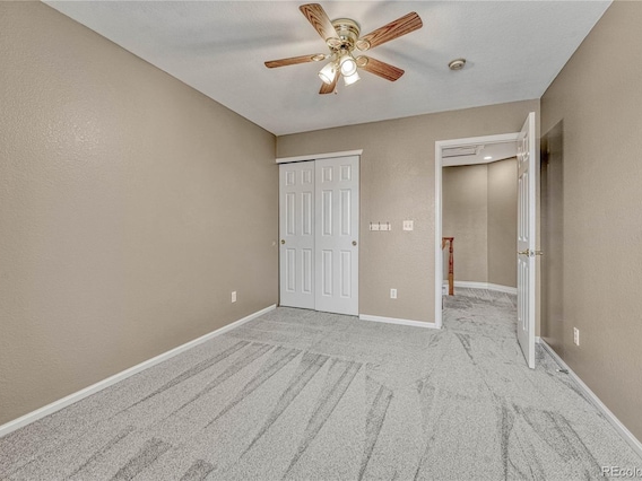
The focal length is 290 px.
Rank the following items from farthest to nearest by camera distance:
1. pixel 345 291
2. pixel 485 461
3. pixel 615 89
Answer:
pixel 345 291, pixel 615 89, pixel 485 461

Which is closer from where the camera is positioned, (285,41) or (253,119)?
(285,41)

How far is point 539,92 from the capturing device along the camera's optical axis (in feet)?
9.50

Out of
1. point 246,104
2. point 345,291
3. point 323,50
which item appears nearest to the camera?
point 323,50

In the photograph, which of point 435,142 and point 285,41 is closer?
point 285,41

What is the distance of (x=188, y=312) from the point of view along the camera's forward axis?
276cm

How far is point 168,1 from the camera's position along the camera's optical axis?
1700 millimetres

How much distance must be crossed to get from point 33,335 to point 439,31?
3193 mm

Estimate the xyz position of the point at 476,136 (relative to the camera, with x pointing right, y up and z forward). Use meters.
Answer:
(1.69, 1.14, 3.25)

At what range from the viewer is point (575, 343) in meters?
2.20

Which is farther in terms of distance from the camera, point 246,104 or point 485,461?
point 246,104

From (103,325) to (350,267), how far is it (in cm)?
266

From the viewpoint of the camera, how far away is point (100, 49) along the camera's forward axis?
1.99 metres

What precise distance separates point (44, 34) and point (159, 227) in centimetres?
139

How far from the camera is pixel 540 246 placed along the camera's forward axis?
297 centimetres

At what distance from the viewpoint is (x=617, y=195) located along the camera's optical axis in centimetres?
171

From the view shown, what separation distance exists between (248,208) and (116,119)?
66.7 inches

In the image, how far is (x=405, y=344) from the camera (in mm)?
2898

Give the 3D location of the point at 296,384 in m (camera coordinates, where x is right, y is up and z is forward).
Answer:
(-0.18, -1.05, 2.12)

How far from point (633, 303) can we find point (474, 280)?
446 centimetres

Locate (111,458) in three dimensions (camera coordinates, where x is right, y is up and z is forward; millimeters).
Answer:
(-1040, -1083, 1417)

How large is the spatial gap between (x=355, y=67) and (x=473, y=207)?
4930 mm

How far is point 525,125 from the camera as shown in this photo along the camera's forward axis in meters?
2.66
